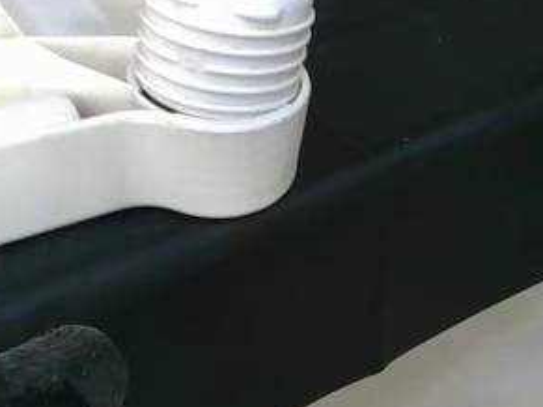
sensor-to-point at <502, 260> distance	0.372 m
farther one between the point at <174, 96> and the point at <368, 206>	the point at <368, 206>
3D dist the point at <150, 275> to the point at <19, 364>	0.160 m
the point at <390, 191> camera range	0.295 m
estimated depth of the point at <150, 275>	0.241 m
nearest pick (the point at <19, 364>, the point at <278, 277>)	the point at <19, 364>
